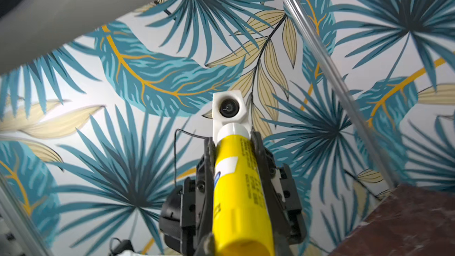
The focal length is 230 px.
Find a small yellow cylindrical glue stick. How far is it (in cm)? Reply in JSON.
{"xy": [241, 222], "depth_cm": 8.8}
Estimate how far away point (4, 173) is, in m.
0.611
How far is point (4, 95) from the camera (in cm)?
62.1
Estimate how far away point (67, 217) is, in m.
0.639
